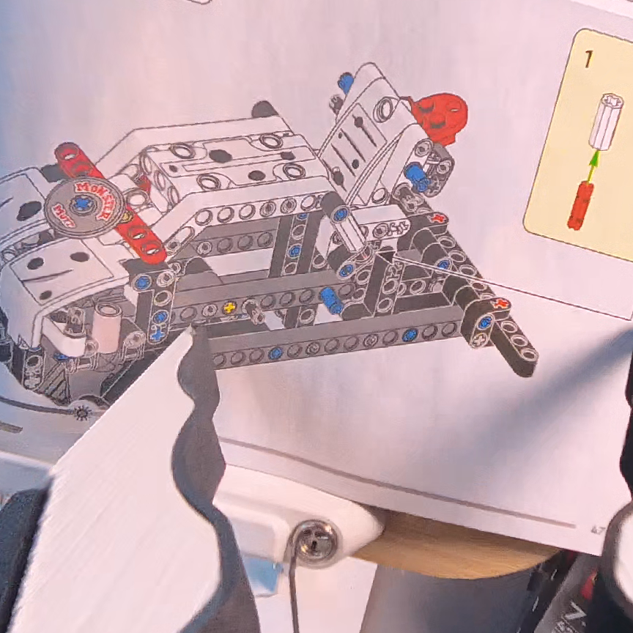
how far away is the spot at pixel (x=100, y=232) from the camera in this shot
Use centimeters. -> About 15.6 centimeters.
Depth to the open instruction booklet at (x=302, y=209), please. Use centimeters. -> About 14.2 centimeters.
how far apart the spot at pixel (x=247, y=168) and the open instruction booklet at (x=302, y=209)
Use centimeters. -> About 1.5 centimeters.
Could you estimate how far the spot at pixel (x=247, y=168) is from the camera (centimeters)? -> About 14.5 centimeters.
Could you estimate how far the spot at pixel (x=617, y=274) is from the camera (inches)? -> About 4.8 inches.
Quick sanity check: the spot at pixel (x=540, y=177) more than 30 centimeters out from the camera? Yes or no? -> No.
